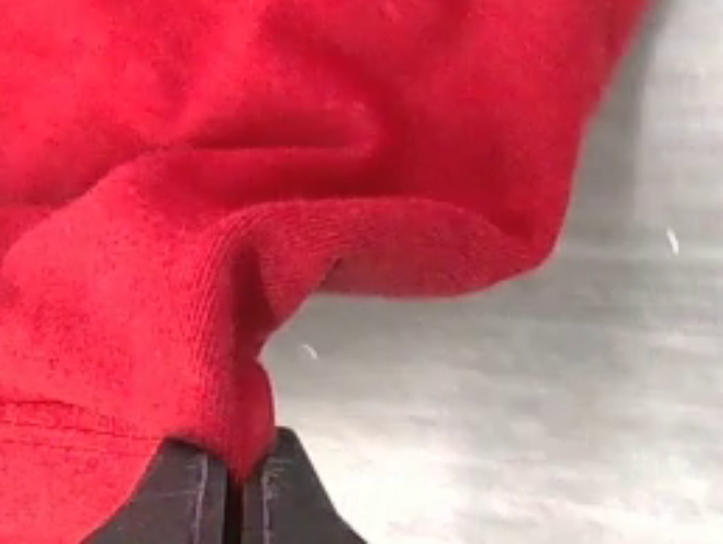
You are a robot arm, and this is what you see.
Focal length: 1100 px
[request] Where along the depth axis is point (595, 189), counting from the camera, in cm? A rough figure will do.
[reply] 20 centimetres.
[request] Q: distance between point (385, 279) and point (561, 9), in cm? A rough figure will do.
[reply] 5 centimetres.
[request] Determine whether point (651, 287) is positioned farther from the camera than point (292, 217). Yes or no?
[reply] Yes.
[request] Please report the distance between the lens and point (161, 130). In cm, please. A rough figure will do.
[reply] 22 centimetres.
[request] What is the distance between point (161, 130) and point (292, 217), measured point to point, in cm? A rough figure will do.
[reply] 7 centimetres.
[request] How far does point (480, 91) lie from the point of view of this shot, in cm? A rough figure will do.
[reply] 20 centimetres.
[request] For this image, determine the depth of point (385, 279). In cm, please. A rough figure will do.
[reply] 19 centimetres.
